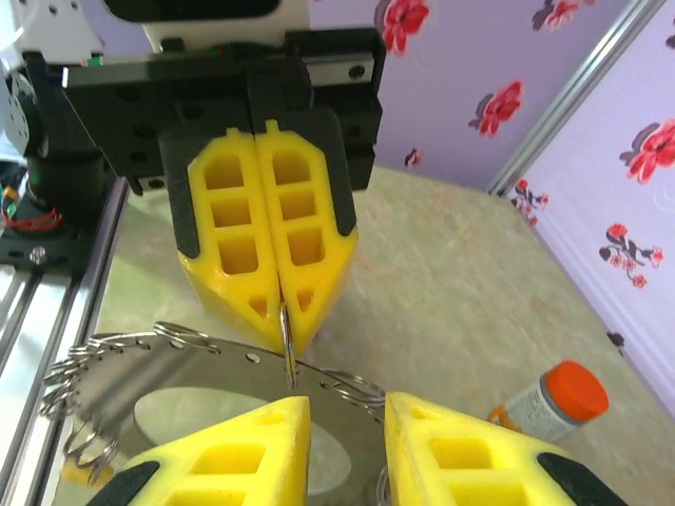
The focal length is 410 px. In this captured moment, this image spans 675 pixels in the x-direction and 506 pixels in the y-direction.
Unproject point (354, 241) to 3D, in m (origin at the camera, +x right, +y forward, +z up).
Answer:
(0.004, 0.120, 0.003)

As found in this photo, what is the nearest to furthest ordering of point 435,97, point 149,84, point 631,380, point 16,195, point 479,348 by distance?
point 149,84 < point 16,195 < point 479,348 < point 631,380 < point 435,97

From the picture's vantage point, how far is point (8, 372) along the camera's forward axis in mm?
298

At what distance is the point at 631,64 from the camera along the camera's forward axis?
70.8 centimetres

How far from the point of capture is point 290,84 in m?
0.126

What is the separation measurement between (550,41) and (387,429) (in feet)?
2.754

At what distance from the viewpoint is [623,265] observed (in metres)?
0.670

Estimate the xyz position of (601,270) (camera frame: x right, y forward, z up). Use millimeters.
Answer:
(452, 703, -29)

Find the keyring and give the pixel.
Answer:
(181, 334)

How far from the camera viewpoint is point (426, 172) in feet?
2.911

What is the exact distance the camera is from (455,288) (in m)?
0.575

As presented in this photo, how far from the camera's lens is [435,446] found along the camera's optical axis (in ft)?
0.229

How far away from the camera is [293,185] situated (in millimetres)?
119

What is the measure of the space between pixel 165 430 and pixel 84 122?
25.9 centimetres

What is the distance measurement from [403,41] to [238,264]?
2.225 feet

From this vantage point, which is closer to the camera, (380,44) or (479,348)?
(380,44)

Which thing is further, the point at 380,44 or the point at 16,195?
the point at 16,195

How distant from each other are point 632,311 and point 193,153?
2.440 ft
